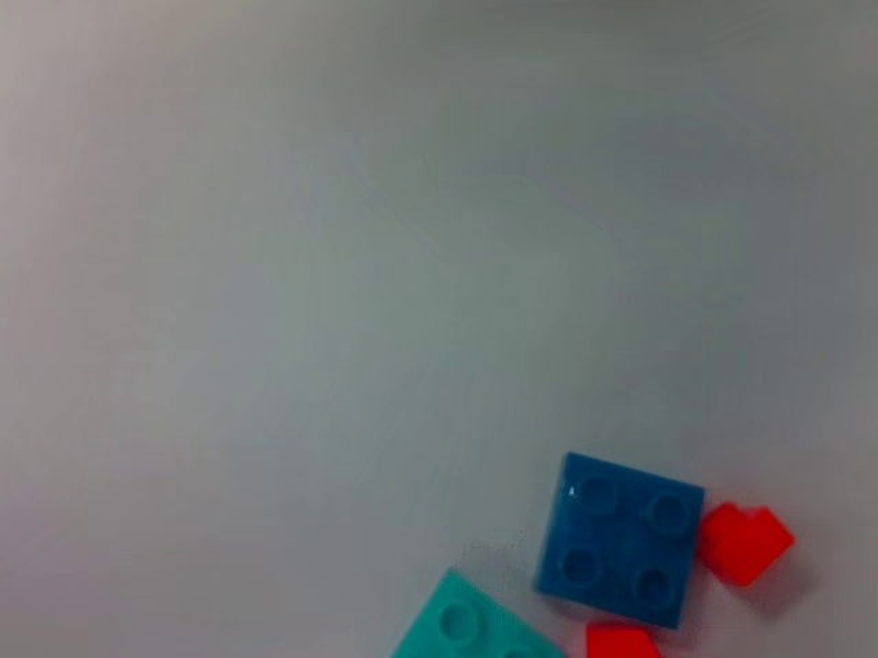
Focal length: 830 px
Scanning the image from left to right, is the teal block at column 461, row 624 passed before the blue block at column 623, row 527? Yes.
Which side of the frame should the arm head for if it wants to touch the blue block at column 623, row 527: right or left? Right.
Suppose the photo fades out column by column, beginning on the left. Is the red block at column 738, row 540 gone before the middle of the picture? No.
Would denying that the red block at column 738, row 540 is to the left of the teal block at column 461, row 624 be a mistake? No.
